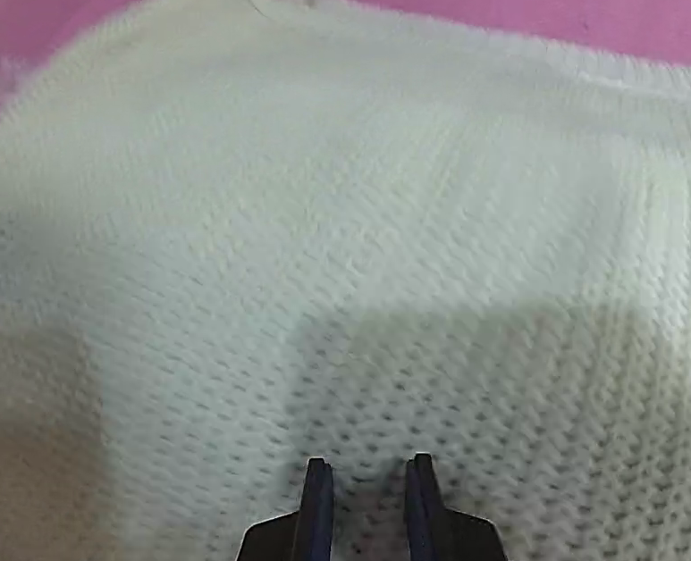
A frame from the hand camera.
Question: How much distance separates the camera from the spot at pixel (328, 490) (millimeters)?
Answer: 108mm

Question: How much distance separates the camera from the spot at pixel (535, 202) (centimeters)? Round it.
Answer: 14cm

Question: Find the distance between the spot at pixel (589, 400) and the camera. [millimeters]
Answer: 115mm

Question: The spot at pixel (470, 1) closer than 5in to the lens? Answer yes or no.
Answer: no

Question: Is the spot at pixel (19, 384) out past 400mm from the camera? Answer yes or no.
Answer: no

